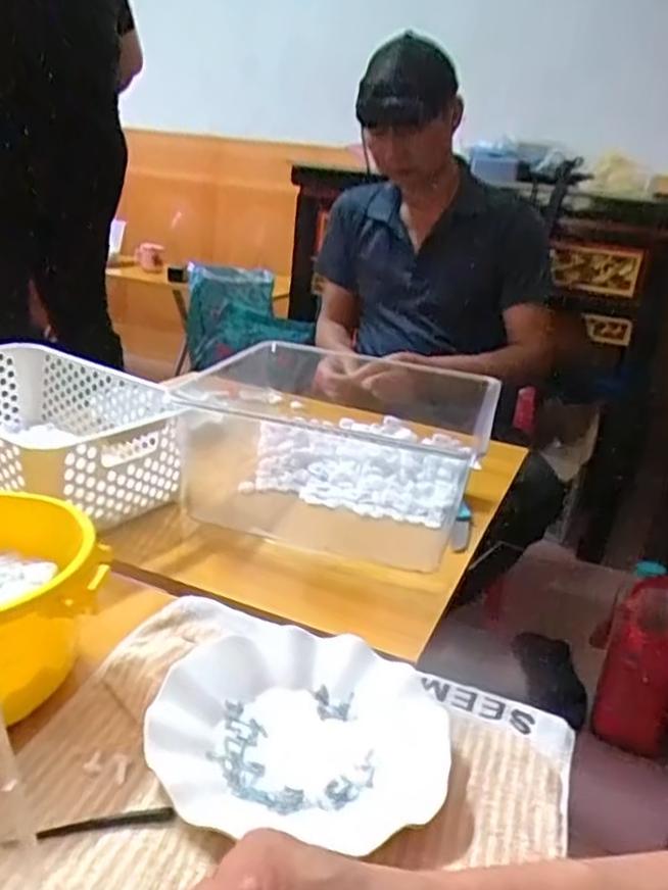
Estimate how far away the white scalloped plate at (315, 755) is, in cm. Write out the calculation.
Edges: (143, 741), (451, 741)
Real span ≈ 19.9 cm
Apparent span = 451 - 143 = 308 px
Focal length ≈ 710 px
Depth = focal length × real span / apparent span = 710 × 19.9 / 308 = 45.9 cm
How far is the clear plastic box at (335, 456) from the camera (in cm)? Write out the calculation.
Edges: (169, 392), (487, 448)
Real span ≈ 36.9 cm
Apparent span = √((487 - 169)² + (448 - 392)²) = 323 px
Depth = focal length × real span / apparent span = 710 × 36.9 / 323 = 81.1 cm
